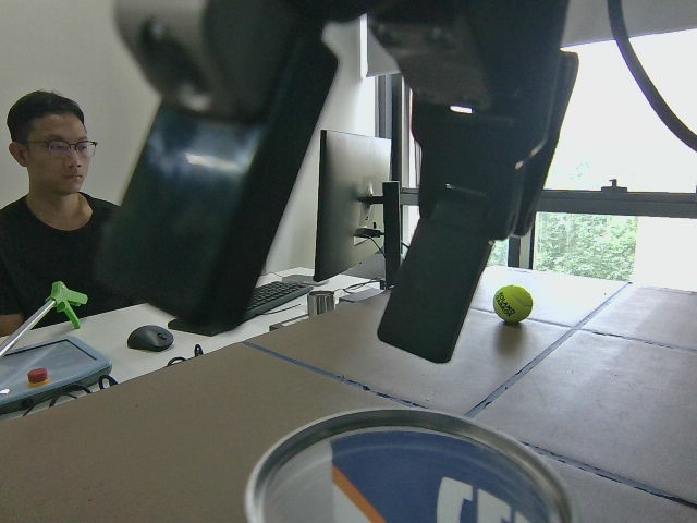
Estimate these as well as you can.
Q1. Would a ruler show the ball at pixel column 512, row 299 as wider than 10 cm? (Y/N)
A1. N

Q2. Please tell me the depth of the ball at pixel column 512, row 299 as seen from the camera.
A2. 87 cm

